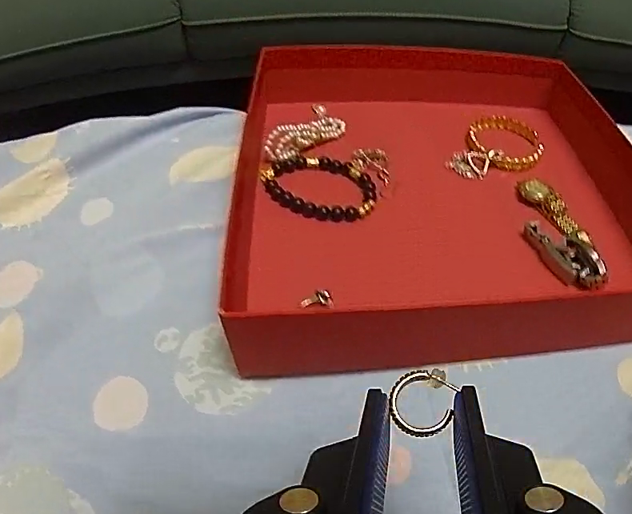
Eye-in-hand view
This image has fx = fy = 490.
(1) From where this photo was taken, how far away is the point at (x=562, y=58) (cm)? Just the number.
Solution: 83.5
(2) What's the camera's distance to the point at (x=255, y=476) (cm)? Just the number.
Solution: 19.0
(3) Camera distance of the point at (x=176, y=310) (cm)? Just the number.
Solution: 25.0
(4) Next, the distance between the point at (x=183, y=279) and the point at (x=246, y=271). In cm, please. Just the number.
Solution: 3.8
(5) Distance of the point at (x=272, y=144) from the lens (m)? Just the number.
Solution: 0.316
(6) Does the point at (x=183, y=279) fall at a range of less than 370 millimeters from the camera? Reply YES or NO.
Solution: YES
